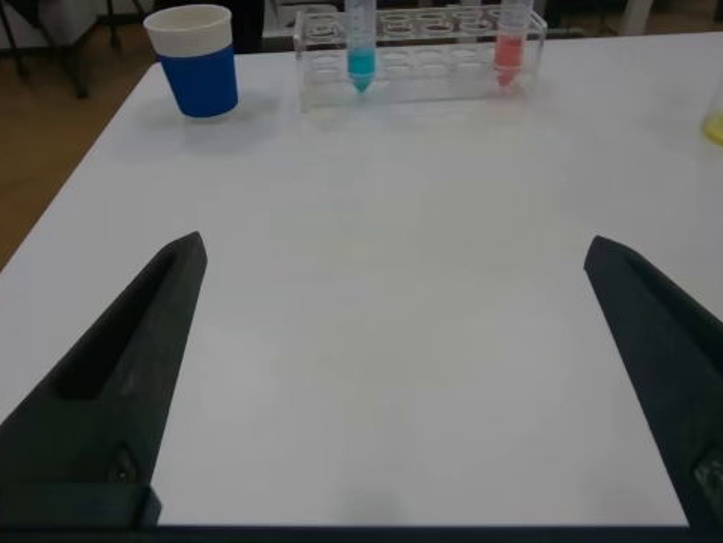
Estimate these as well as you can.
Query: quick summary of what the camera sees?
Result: An open black gripper over a mostly empty white table, with a paper cup, a clear rack holding tubes of blue and red liquid, and part of a container with yellow liquid at the right edge.
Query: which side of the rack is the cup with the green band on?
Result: Left side, but the band is blue, not green.
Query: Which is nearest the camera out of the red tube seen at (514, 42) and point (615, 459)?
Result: Point (615, 459)
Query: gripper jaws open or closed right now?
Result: The jaws are wide open with nothing between them.
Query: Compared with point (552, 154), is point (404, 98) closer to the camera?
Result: No
